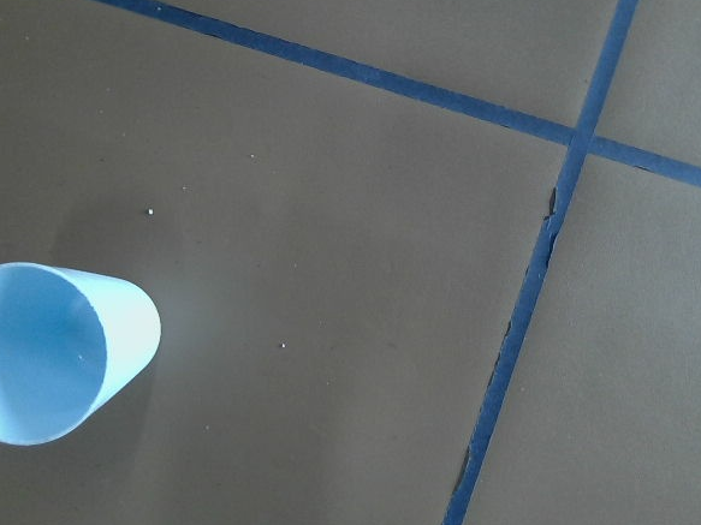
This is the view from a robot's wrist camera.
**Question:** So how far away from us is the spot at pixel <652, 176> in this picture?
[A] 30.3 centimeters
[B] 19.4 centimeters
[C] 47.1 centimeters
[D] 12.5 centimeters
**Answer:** A

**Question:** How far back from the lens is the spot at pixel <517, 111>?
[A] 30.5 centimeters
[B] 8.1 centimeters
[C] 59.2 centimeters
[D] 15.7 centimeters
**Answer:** A

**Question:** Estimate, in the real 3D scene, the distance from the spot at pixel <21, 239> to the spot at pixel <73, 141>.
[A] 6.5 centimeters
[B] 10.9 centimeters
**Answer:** A

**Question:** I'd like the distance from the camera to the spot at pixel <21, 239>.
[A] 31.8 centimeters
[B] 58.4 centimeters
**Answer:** A

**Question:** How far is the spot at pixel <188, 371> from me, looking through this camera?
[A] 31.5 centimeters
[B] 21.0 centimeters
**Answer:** A

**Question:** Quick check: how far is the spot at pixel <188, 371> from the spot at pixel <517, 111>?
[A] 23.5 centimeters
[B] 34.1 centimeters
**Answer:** A

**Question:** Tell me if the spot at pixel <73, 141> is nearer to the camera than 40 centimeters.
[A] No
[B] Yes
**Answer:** B

